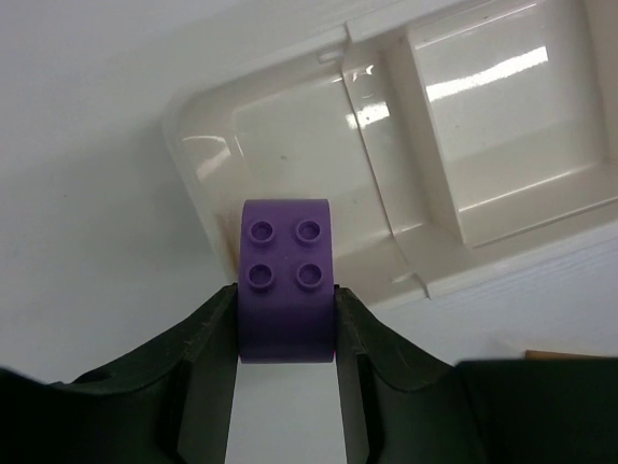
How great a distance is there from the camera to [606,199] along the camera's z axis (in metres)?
0.17

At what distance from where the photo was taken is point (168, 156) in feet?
0.66

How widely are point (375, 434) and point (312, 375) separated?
17.4cm

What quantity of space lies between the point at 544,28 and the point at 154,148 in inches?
7.25

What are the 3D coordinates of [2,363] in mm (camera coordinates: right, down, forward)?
(-169, 73, 228)

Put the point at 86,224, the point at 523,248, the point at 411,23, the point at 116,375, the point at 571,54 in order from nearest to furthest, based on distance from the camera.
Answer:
the point at 116,375, the point at 411,23, the point at 523,248, the point at 571,54, the point at 86,224

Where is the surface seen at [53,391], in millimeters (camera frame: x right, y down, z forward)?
(-25, 16, 41)

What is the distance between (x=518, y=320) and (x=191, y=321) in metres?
0.19

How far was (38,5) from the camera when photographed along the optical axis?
0.18 metres

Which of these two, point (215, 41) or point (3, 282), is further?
point (3, 282)

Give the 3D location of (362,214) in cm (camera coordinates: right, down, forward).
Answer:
(2.6, -0.8, 20.8)

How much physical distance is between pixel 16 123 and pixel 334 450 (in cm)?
24.0

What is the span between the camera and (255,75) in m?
0.19

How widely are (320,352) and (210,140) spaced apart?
0.375 ft

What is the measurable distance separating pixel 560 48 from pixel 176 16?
0.561ft

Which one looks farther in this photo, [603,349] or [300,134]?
[603,349]

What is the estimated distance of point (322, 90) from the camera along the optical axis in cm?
19.2

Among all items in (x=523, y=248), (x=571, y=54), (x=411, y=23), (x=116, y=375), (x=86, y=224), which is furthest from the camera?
(x=86, y=224)

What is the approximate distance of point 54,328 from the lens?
0.22 meters

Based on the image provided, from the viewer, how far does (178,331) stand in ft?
0.33

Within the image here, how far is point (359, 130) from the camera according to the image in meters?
0.20

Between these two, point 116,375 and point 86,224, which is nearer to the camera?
point 116,375

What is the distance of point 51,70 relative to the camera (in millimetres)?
192
